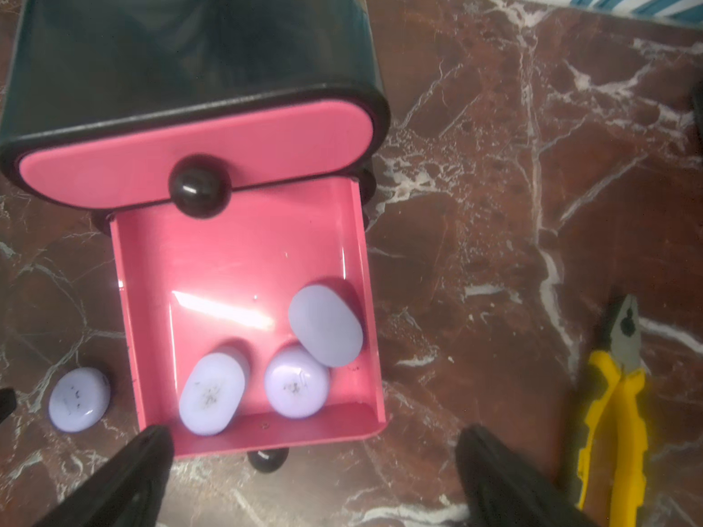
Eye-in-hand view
- From the fingertips, how far forward (along the gripper axis) is the open drawer at (234, 262)?
- 0.150 m
- I'm aiming for the open drawer at (234, 262): left or right from here?
- left
